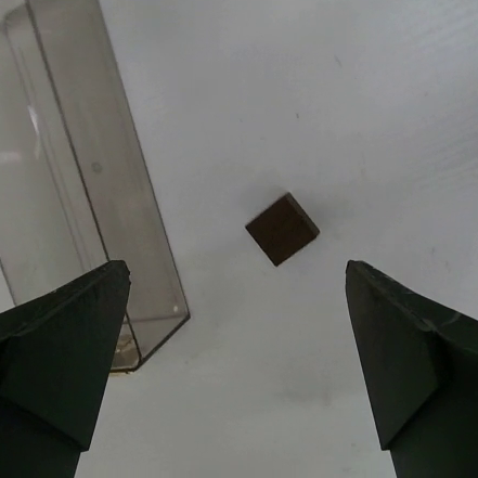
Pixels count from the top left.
the dark brown cube breadth	3 cm
